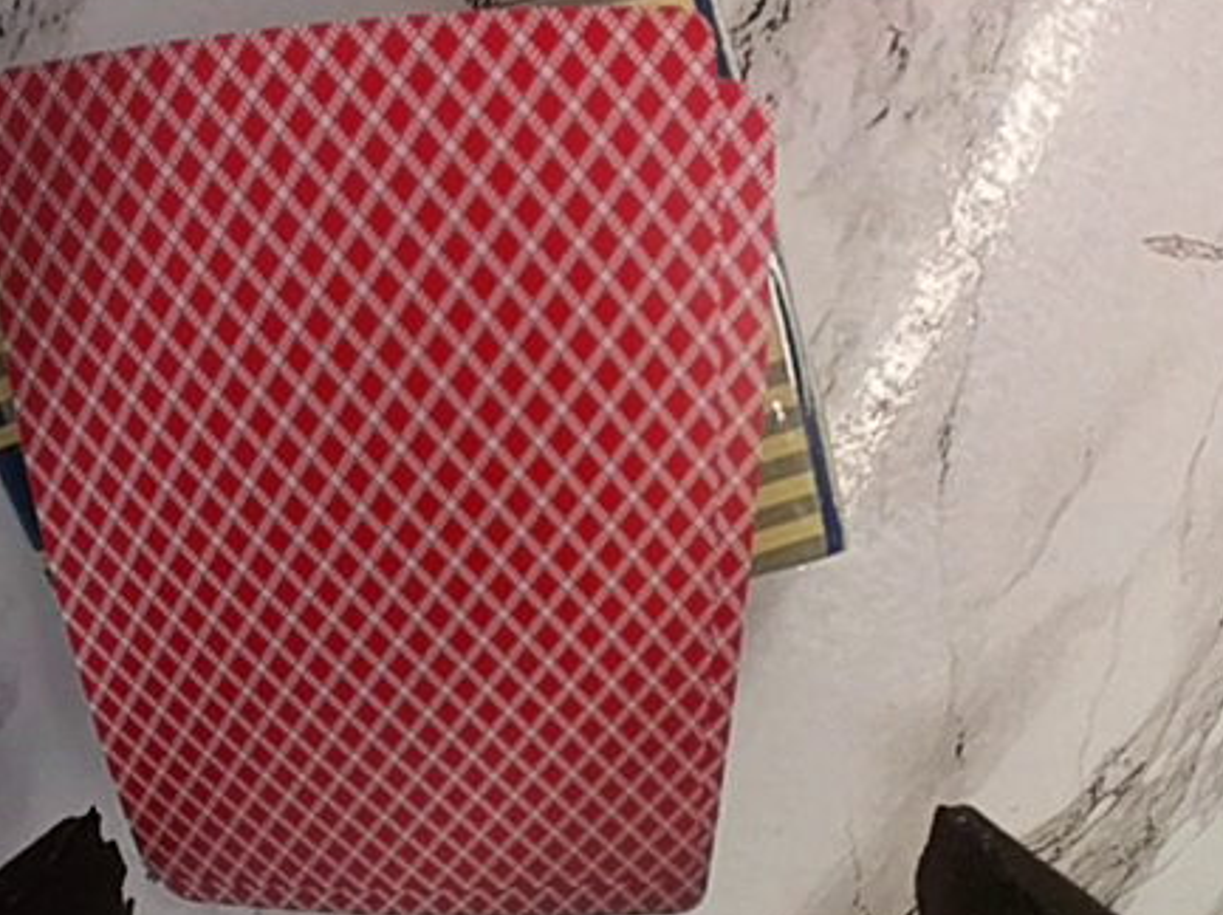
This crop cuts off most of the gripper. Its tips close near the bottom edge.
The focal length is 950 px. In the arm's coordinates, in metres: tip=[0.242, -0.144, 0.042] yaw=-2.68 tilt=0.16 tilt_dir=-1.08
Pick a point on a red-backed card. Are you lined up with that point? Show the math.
Red-backed card: at (388, 309)
Spot straight below the gripper: (518, 876)
Error right in the picture ~ -0.010 m
Error up in the picture ~ 0.062 m
Picture right, in the arm's axes = (cos(yaw), sin(yaw)) = (cos(-2.68), sin(-2.68)) = (-0.895, -0.445)
Picture up, in the arm's axes = (-sin(yaw), cos(yaw)) = (0.445, -0.895)
Move = error right * picture right + error up * picture up = -0.010 * (-0.895, -0.445) + 0.062 * (0.445, -0.895) = (0.037, -0.051) m
Target = tip + move = (0.242, -0.144) + (0.037, -0.051) = (0.279, -0.195) m
Length of the move = sqrt(0.037**2 + (-0.051)**2) = 0.063 m
Lined up (within 0.02 m)? 0.063 >= 0.02, so no
